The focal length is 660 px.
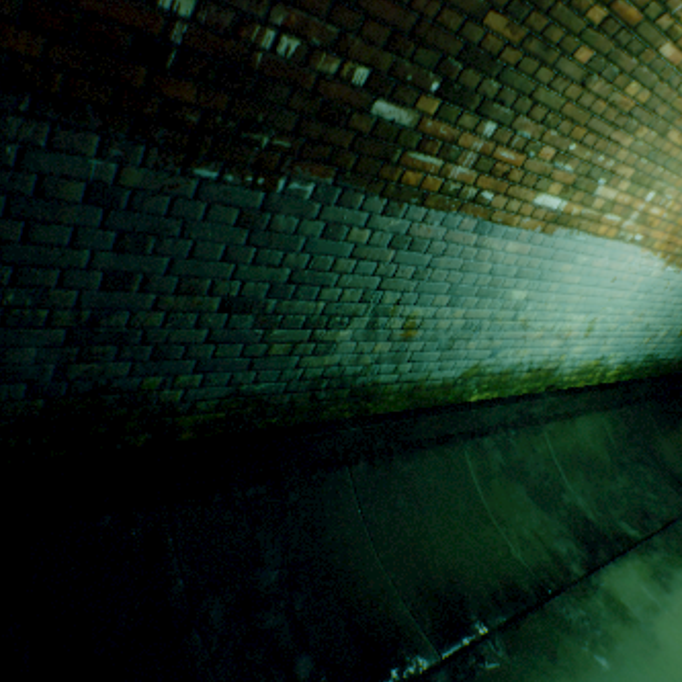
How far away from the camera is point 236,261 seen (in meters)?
3.08

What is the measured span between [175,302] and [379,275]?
116cm

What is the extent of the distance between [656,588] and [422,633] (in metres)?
2.73

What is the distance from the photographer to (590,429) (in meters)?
6.61

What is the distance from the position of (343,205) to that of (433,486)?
246 centimetres

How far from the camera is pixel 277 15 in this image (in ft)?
7.88

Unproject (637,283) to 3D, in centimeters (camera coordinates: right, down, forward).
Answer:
(281, -54, 581)

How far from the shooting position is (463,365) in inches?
193

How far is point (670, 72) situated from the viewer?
366 cm

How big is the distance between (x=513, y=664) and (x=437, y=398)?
6.20ft

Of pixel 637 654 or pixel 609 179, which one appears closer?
pixel 609 179

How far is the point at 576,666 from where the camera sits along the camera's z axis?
4.31 metres

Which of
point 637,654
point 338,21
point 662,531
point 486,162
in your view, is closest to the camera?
point 338,21

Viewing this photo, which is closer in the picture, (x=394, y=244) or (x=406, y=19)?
(x=406, y=19)

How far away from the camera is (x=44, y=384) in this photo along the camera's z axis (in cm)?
297

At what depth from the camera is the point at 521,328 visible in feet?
16.6

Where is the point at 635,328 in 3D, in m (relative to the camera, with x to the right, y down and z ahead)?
(3.13, -0.13, 6.53)

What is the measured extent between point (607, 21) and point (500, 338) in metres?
2.46

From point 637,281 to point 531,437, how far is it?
1.77 m

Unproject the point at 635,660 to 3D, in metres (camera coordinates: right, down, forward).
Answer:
(2.17, 2.35, 4.56)

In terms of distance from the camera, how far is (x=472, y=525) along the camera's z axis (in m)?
4.84

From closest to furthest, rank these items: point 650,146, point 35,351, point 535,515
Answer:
point 35,351, point 650,146, point 535,515

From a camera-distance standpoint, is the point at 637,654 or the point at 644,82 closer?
the point at 644,82
